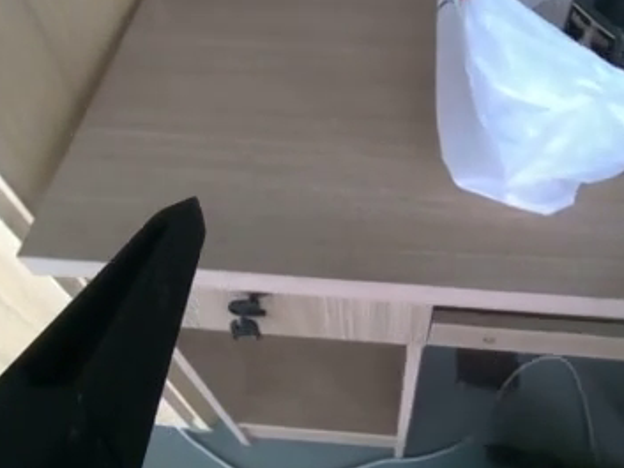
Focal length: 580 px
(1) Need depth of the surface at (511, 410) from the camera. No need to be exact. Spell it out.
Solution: One thousand twenty millimetres
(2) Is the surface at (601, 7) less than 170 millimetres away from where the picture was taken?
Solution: No
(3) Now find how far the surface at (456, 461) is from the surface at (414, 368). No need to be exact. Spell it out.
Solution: Four hundred fifty-four millimetres
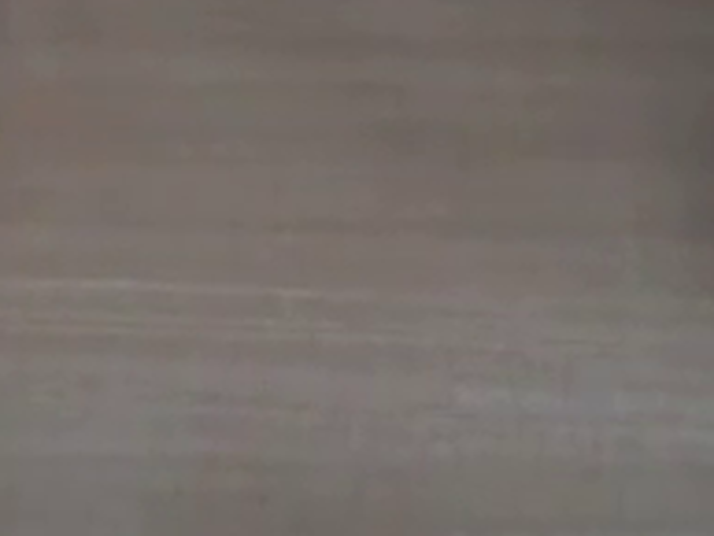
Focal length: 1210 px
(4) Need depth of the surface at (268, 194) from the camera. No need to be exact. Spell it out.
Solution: Four hundred ninety-four millimetres
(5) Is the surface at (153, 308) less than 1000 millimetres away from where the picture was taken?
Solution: Yes
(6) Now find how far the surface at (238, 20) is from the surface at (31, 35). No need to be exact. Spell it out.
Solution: Ninety-two millimetres
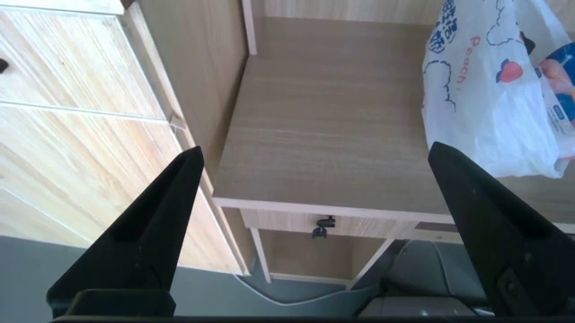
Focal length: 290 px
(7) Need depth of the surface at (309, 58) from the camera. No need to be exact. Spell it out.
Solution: Five hundred eighty millimetres
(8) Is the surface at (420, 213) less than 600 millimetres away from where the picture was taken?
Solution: Yes
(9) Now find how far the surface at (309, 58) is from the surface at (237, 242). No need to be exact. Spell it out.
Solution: Four hundred fifty-three millimetres
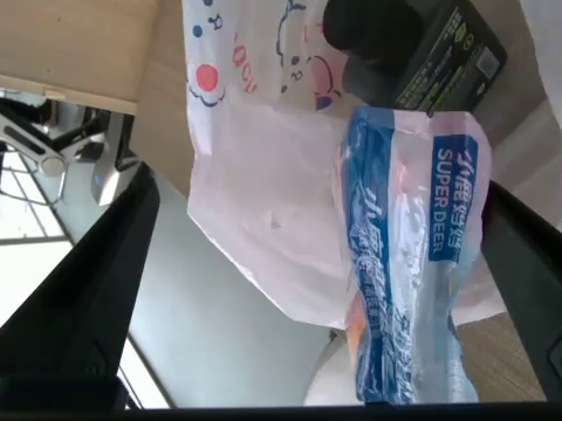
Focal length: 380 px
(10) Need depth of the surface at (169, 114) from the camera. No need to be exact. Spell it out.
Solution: Four hundred sixty-nine millimetres
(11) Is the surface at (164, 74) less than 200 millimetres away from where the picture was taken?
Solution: No
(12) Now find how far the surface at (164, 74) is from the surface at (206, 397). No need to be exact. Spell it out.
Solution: One thousand five hundred sixty millimetres
